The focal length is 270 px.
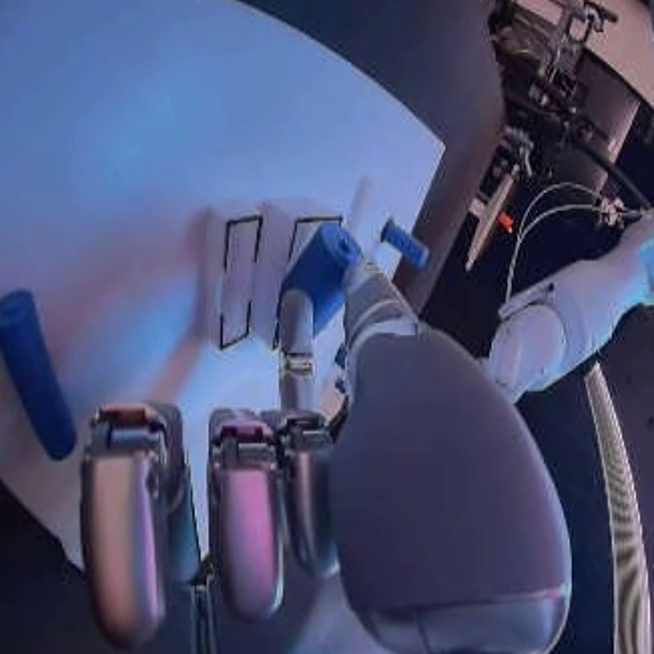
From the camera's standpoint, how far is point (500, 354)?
291 millimetres

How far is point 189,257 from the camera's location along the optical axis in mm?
105

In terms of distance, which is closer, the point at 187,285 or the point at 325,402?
the point at 187,285

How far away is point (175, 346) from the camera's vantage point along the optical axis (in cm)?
11.8

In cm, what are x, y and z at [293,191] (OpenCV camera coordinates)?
(-1.7, -5.6, 13.5)

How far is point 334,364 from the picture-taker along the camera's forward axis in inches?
12.02

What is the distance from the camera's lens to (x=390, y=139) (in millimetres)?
180

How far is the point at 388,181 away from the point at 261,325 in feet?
0.46

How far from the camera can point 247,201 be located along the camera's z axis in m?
0.12

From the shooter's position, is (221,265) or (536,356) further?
(536,356)

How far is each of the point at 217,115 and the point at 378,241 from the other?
0.583 ft

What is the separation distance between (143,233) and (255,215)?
0.04 meters

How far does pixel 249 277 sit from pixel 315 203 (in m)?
0.06

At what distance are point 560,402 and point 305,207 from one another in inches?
95.71

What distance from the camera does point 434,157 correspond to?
261 millimetres

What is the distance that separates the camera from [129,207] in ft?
0.25

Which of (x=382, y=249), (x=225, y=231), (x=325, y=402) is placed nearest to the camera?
(x=225, y=231)

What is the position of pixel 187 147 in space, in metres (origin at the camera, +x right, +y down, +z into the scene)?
(-0.049, -0.052, 0.083)

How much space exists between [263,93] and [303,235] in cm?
5.5

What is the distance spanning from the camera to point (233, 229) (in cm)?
10.4

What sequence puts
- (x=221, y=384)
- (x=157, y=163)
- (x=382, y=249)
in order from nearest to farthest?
(x=157, y=163), (x=221, y=384), (x=382, y=249)

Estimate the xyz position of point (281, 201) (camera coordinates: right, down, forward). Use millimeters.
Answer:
(-23, -51, 132)

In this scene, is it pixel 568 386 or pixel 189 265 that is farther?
pixel 568 386
